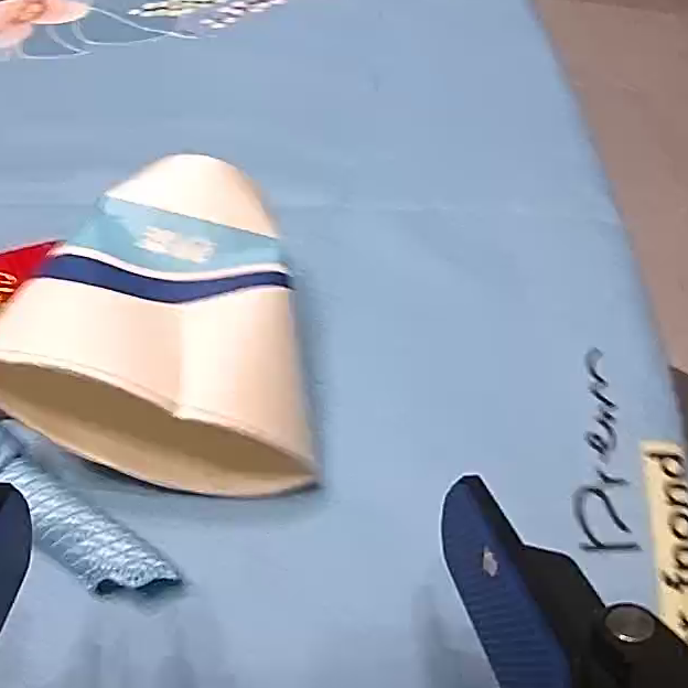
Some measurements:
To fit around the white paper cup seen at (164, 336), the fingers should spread 3.6 inches.
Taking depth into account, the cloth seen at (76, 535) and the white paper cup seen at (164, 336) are 2.2 inches apart.
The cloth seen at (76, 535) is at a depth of 6.5 inches.
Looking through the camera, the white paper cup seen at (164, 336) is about 6.5 inches away.
